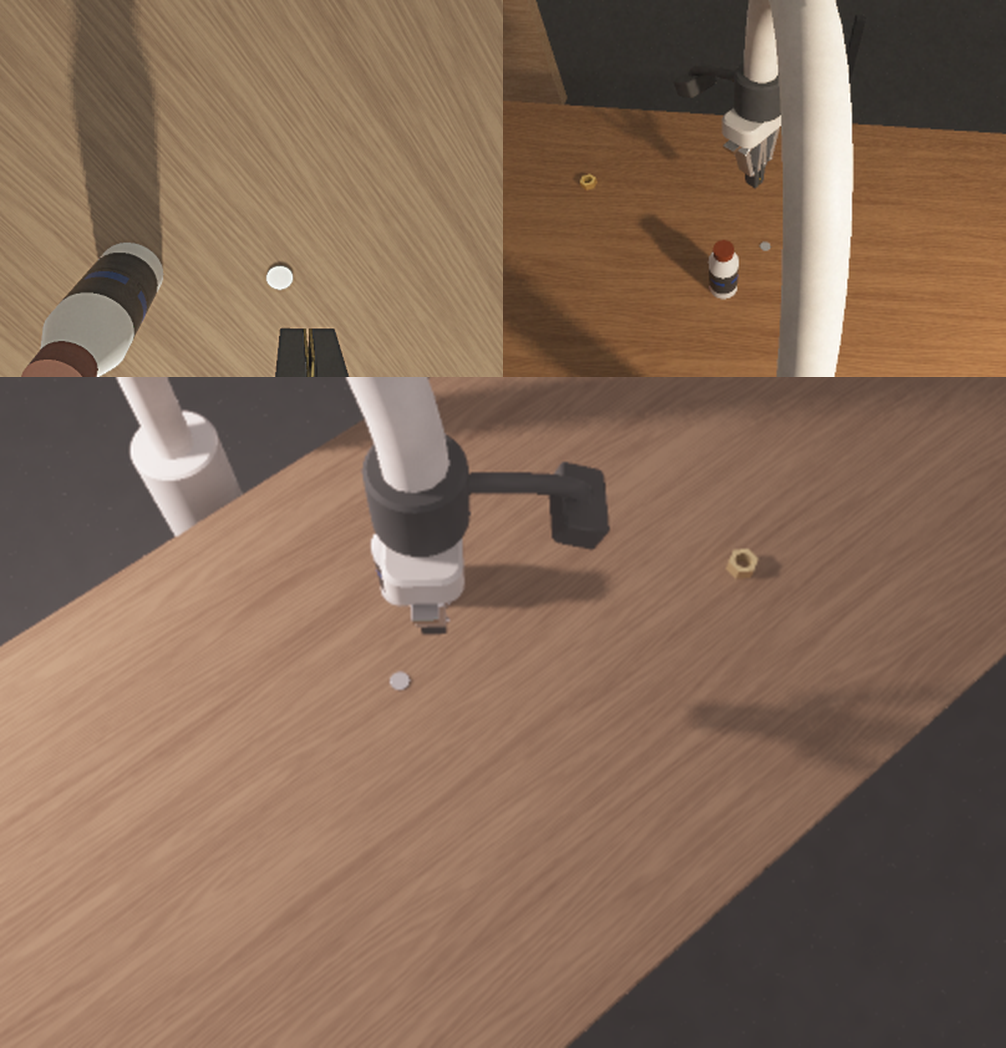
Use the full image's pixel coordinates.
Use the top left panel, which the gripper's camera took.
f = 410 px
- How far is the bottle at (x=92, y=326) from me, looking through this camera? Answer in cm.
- 20.7 cm
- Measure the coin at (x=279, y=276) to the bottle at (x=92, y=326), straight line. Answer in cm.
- 12.6 cm
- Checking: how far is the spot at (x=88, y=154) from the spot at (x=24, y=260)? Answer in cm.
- 9.5 cm
